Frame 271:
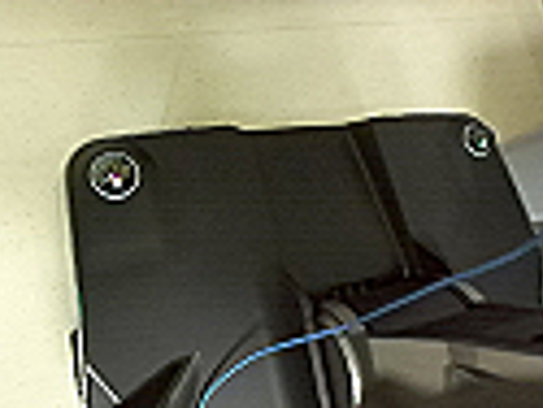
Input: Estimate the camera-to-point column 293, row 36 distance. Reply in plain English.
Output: Maybe 91.8 cm.
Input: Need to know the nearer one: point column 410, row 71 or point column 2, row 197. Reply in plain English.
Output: Point column 2, row 197 is closer.
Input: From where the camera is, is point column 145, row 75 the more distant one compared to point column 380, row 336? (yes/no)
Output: yes
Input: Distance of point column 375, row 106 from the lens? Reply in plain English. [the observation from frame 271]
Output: Somewhere near 96.0 cm.
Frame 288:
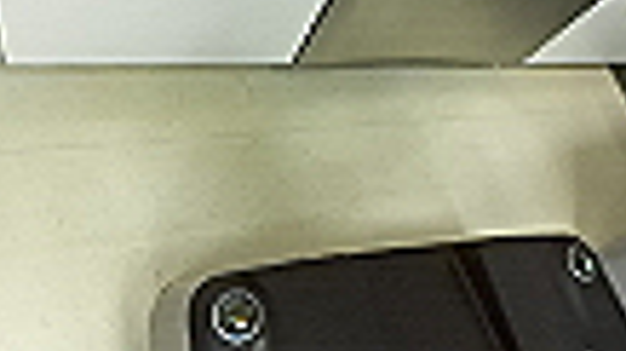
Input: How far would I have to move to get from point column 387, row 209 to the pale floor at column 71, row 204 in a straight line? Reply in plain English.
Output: Roughly 57.3 cm.
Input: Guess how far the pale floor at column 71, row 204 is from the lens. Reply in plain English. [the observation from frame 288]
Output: About 85.5 cm.
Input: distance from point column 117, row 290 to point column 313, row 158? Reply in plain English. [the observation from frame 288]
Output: Looks like 42.2 cm.
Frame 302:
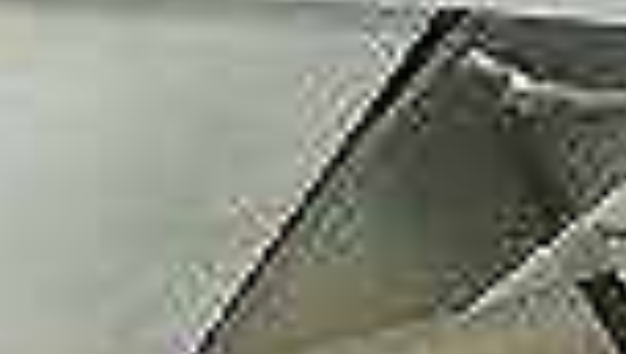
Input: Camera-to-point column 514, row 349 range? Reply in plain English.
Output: Maybe 156.6 cm.
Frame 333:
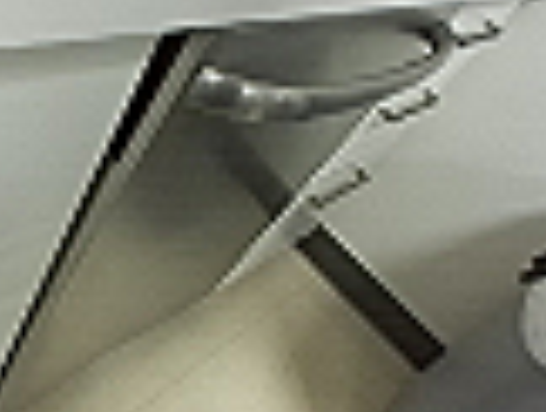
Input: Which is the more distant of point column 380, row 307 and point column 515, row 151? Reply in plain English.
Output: That's point column 380, row 307.
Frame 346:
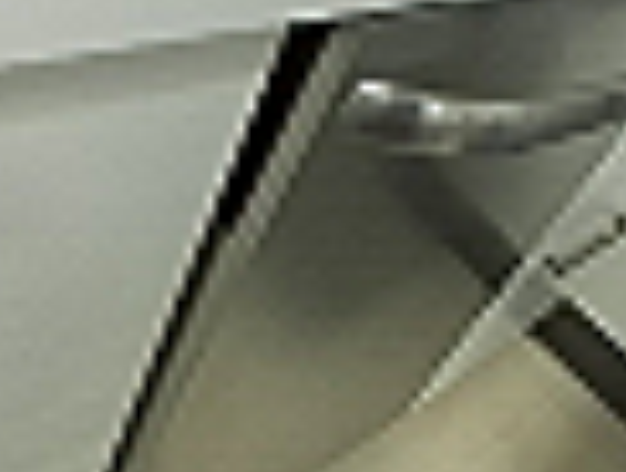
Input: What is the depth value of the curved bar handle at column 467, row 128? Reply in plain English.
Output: Roughly 49.0 cm.
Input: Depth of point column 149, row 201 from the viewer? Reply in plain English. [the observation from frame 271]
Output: Looks like 44.7 cm.
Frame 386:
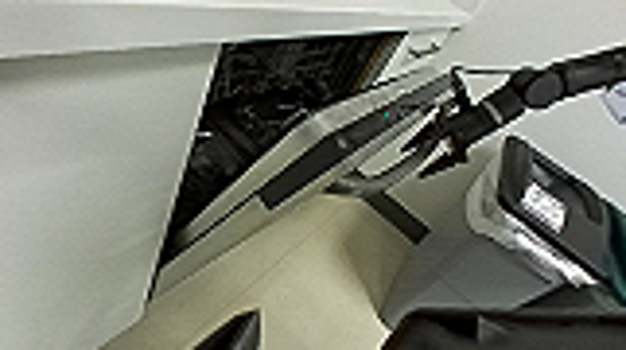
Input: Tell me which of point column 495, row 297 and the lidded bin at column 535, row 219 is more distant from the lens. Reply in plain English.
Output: Point column 495, row 297 is more distant.
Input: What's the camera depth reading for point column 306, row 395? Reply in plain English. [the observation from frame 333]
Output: 140.8 cm, roughly.
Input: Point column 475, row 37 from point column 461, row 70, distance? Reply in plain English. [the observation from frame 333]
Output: Close to 25.3 cm.
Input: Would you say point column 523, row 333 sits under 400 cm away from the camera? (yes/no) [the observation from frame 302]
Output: yes
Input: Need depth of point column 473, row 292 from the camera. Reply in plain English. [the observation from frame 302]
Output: I'd estimate 135.0 cm.
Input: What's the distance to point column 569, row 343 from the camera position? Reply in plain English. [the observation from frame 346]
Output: Roughly 164.2 cm.
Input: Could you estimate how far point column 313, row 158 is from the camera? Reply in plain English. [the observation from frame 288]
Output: About 103.9 cm from the camera.
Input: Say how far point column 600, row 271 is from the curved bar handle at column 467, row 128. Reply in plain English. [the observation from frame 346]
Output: It's about 117.3 cm.
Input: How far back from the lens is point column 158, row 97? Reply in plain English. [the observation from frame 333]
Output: It's about 46.7 cm away.
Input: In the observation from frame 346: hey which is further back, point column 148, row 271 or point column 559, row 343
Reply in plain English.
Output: Point column 559, row 343, by depth.
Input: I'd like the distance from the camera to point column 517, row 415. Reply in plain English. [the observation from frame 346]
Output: Around 153.0 cm.
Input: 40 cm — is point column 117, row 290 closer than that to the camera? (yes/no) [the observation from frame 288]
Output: no
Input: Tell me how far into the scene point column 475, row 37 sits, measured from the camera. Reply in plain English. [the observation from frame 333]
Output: Somewhere near 118.5 cm.
